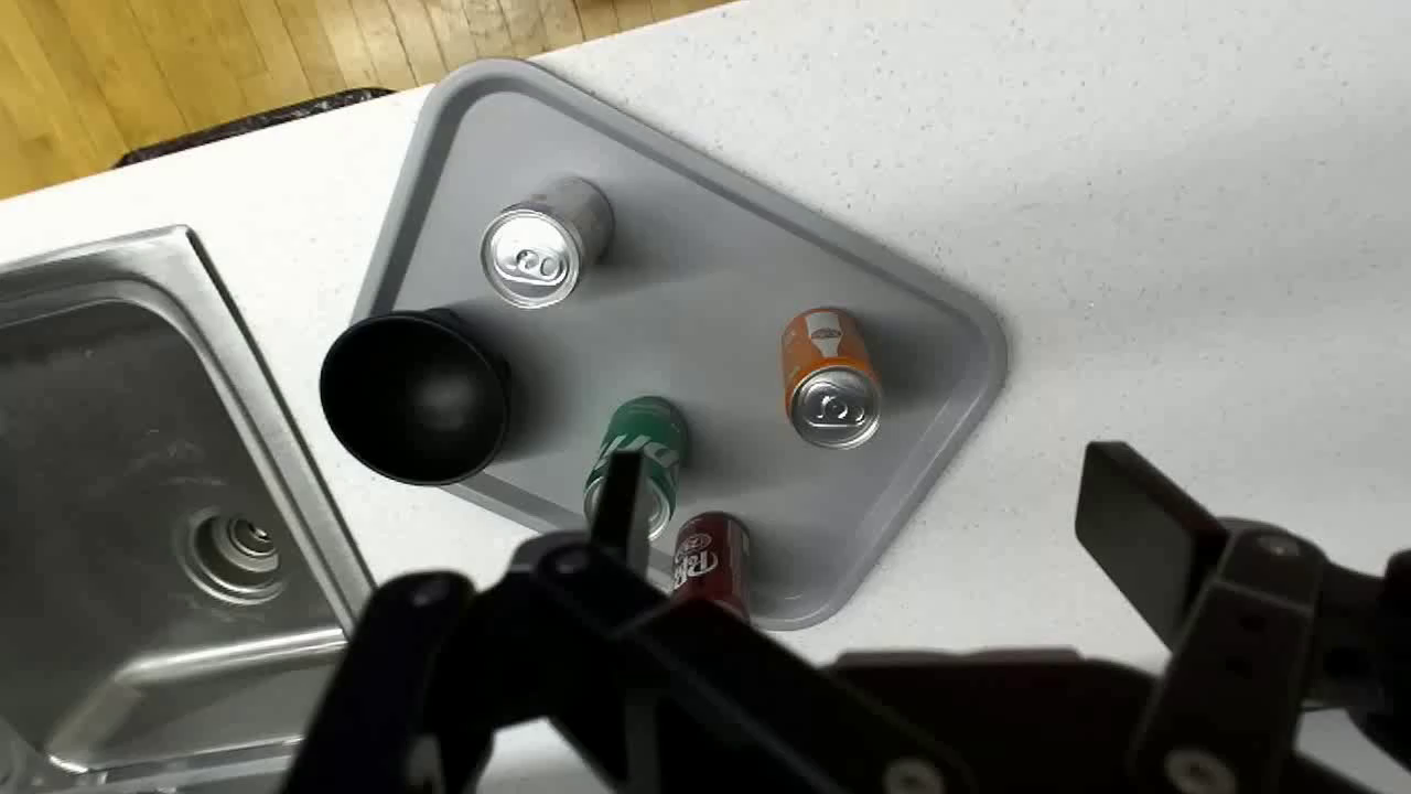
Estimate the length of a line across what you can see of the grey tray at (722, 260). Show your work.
Physical size ≈ 41.4 cm
Edges: (384, 222), (921, 499)
Size in pixels = √((921 - 384)² + (499 - 222)²) = 604 px
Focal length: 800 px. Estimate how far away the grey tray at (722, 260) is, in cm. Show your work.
Distance = focal length × physical size / size in pixels = 800 × 41.4 / 604 = 54.8 cm
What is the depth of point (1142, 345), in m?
0.549
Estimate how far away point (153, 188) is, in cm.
53.3
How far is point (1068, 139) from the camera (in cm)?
49.7
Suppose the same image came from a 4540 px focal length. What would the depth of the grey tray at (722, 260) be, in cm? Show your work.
Distance = focal length × physical size / size in pixels = 4540 × 41.4 / 604 = 311.2 cm
